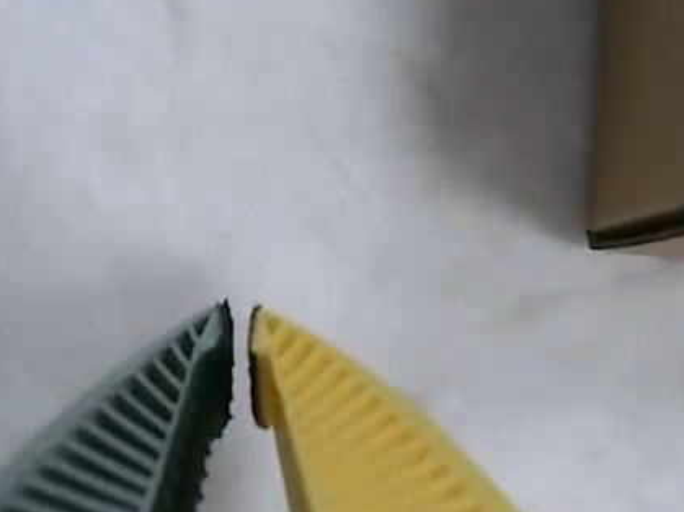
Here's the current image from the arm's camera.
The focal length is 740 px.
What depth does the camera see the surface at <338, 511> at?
88 millimeters
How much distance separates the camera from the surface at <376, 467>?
95 millimeters
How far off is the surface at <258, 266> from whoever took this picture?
139 millimeters
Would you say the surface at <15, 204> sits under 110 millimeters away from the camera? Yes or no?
No
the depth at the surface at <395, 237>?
139 millimeters
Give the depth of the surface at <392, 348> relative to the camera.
138 millimeters
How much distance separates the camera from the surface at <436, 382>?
138 millimeters
